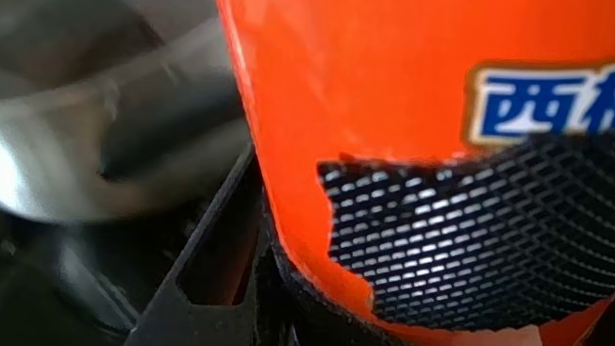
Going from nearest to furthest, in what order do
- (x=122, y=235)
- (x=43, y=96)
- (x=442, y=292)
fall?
1. (x=442, y=292)
2. (x=43, y=96)
3. (x=122, y=235)

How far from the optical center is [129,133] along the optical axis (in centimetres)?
32.4

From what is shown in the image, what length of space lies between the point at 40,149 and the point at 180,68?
0.082 metres

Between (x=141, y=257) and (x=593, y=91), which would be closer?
(x=593, y=91)

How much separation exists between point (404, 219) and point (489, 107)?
0.055 feet

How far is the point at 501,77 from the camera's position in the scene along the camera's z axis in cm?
4.8

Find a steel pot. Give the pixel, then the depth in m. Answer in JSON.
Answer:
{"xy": [18, 119], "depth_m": 0.313}

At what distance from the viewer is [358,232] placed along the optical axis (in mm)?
67

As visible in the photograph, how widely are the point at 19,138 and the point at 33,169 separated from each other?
21mm

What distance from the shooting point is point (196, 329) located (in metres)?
0.086

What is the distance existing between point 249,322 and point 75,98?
0.254m

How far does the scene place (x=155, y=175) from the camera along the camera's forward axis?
0.356 m

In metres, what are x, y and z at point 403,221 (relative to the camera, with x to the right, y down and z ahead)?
(0.010, 0.005, 0.063)

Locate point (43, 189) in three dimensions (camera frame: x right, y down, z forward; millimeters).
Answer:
(-140, 8, 345)

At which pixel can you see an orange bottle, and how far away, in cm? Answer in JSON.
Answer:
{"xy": [481, 90], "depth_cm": 4.9}

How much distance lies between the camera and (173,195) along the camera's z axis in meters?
0.373

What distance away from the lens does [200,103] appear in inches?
12.80

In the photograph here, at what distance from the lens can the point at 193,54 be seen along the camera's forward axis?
0.322 m

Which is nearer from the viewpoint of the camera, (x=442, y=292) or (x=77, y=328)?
(x=442, y=292)
